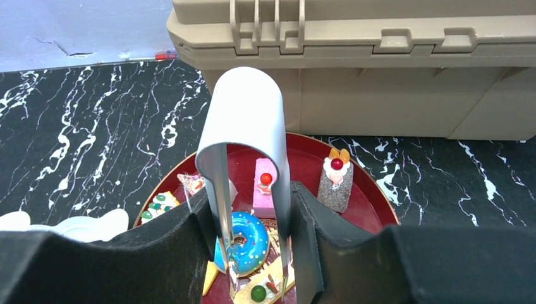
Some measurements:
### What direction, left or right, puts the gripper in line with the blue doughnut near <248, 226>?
I'd say left.

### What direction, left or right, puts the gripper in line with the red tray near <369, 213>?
I'd say right.

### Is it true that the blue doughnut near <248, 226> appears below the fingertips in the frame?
Yes.

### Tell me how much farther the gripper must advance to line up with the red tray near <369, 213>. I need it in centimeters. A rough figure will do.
I'd say 7 cm.

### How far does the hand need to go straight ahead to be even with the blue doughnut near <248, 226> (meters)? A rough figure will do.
0.05 m along the approach axis.

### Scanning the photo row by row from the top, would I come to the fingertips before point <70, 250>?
Yes.

